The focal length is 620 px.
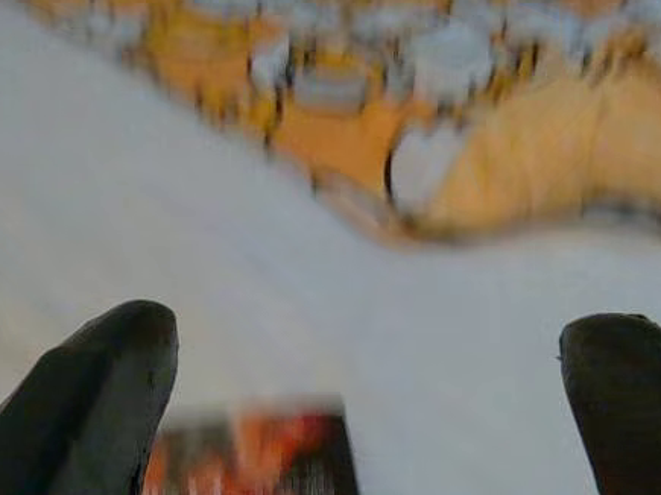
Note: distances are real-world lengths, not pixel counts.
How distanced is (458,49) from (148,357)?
0.643 metres

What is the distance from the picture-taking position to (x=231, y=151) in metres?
0.526

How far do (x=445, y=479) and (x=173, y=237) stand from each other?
9.77 inches

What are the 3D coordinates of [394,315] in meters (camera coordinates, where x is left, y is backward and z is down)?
(-0.038, -0.371, 0.041)

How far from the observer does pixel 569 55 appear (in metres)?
0.642

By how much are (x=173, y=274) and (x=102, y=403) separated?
0.341 meters

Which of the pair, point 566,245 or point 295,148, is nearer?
point 566,245

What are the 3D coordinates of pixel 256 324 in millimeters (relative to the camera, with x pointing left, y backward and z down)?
(44, -365, 46)

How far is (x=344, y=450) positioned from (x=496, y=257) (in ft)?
0.589

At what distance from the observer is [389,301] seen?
1.245 feet

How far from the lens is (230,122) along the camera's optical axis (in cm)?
55.8

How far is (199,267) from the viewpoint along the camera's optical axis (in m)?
0.408

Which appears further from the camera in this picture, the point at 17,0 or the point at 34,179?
the point at 17,0

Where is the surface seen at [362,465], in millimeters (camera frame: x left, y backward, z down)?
(-15, -289, 103)

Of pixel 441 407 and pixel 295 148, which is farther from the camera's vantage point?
pixel 295 148

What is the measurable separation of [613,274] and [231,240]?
250 mm

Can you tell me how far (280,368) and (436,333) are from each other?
0.303 feet

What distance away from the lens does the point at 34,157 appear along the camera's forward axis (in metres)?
0.522

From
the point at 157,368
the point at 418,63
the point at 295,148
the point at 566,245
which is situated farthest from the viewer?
the point at 418,63

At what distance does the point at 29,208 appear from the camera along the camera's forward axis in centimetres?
46.2

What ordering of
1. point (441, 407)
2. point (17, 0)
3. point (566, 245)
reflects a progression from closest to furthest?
point (441, 407) < point (566, 245) < point (17, 0)

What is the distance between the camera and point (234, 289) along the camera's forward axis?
1.282 feet

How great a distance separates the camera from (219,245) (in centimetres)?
42.7
